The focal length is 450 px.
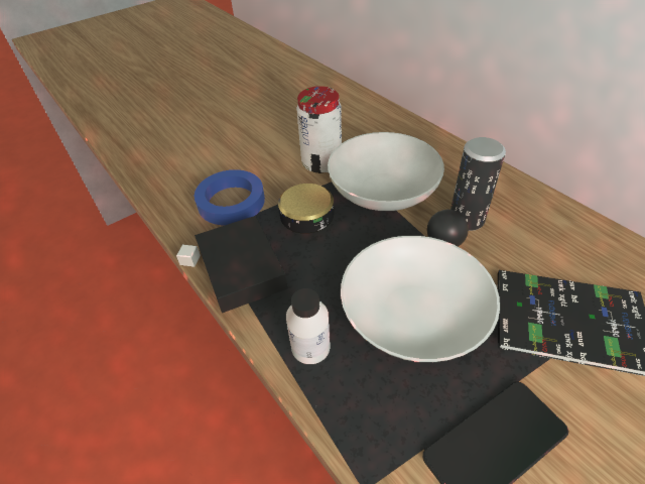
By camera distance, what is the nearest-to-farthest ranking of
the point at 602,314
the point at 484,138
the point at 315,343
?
the point at 315,343
the point at 602,314
the point at 484,138

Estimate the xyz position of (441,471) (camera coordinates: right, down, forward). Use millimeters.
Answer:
(117, 224, 441)

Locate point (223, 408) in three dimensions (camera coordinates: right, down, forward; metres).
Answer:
(-0.276, 0.463, 1.254)

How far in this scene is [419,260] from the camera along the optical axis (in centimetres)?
61.8

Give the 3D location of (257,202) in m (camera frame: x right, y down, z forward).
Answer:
(-0.102, -0.063, 0.712)

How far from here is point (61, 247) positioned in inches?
67.69

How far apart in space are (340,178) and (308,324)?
0.33 meters

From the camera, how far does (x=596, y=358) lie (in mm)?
515

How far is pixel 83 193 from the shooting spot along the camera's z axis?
1.94 m

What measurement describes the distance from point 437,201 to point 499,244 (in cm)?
12.2

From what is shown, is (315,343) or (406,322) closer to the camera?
(315,343)

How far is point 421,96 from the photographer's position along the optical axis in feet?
3.59

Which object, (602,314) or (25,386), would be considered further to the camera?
(25,386)

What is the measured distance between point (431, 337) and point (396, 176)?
313 millimetres

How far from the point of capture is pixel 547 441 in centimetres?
45.6

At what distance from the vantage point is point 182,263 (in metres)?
0.65

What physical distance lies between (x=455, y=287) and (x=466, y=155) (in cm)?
17.5

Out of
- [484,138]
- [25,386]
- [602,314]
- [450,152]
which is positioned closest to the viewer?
[602,314]

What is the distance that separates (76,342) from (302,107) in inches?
45.77

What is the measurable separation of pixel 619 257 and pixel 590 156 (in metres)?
0.28

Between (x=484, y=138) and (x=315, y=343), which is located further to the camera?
(x=484, y=138)

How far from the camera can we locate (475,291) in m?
0.57

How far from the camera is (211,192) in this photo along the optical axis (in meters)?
0.75
